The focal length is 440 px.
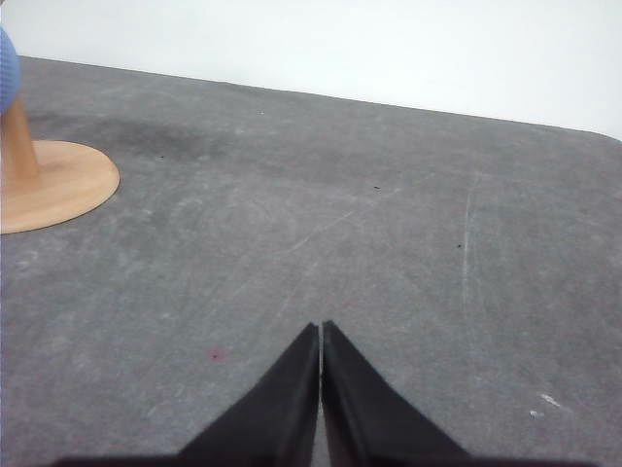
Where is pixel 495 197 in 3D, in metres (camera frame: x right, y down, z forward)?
(0.185, -0.036, 0.465)

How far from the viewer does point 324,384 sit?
10.6cm

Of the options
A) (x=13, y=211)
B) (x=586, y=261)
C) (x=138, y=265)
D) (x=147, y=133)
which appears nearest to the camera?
(x=138, y=265)

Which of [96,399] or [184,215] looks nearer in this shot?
[96,399]

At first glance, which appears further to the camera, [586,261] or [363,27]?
[363,27]

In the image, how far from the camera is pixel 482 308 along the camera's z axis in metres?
0.315

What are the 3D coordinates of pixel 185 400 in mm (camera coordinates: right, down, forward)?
(-70, 87, 230)

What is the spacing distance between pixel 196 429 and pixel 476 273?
0.236 m

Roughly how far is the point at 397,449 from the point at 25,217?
361 mm

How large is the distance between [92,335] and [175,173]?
21.3 centimetres

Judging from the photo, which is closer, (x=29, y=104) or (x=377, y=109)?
(x=29, y=104)

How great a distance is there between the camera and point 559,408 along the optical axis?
0.822 feet

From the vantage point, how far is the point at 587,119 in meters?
0.679

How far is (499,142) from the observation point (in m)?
0.606

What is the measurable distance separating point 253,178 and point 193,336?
213mm

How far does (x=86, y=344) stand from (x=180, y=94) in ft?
1.530

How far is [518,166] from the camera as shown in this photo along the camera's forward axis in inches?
21.32

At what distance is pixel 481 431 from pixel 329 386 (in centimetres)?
17.5

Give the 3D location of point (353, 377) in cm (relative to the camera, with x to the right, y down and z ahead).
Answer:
(0.7, 3.0, 9.2)

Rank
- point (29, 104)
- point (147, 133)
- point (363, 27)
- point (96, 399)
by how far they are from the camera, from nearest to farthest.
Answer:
1. point (96, 399)
2. point (147, 133)
3. point (29, 104)
4. point (363, 27)

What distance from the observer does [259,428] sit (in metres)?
0.074

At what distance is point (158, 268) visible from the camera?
1.032ft

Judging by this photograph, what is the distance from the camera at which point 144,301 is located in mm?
286
